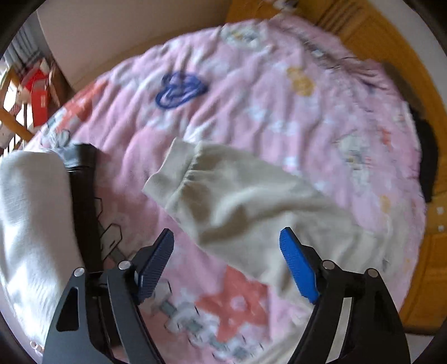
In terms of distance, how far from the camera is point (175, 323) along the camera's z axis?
9.02 inches

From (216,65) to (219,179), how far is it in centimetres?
30.8

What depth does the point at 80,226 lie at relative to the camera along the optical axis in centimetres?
19.5

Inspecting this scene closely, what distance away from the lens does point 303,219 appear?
0.323 m

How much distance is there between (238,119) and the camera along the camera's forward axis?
0.341 metres

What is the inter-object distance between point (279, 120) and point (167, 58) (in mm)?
334

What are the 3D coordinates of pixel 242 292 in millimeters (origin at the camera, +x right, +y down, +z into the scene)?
(33, 197, 267)

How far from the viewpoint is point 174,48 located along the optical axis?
0.356 m

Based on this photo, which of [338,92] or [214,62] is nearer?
[214,62]

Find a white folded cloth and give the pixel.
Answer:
(31, 224)

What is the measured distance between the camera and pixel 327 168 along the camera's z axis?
1.215 feet

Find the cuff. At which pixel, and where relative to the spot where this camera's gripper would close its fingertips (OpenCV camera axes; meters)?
(167, 177), offset (-0.095, -0.048, 0.147)

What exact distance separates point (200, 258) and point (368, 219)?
50.4 centimetres

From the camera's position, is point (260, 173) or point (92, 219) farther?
point (260, 173)

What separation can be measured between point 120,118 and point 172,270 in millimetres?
313

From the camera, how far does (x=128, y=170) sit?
0.276 m

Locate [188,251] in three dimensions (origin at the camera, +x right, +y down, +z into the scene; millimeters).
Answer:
(-59, 112, 265)

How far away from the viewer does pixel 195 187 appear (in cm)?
27.7

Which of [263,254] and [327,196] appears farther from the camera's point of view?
[327,196]
